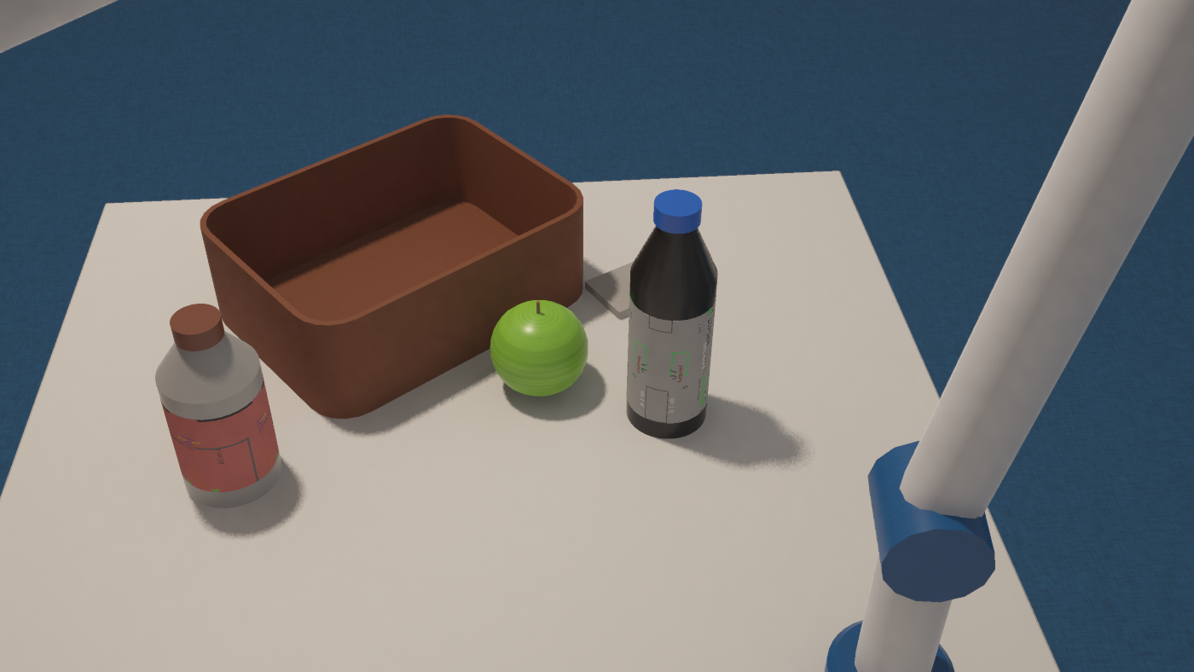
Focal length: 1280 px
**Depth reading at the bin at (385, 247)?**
~105.1 centimeters

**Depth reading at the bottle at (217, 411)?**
~78.2 centimeters

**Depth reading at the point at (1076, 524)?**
~186.7 centimeters

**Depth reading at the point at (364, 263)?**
~103.4 centimeters

